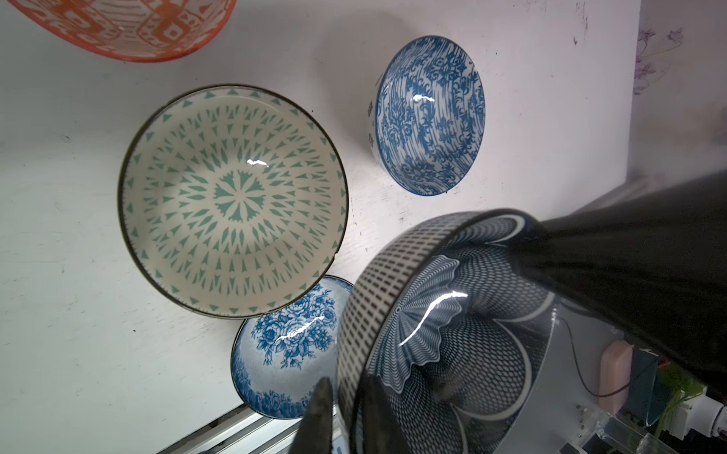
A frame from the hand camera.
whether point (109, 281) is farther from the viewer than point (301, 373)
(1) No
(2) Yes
1
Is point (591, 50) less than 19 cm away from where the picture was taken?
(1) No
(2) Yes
1
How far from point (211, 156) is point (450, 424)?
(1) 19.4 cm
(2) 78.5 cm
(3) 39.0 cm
1
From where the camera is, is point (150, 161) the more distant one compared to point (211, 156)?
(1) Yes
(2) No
2
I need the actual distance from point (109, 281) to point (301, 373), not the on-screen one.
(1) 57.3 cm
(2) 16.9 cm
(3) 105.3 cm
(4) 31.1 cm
2
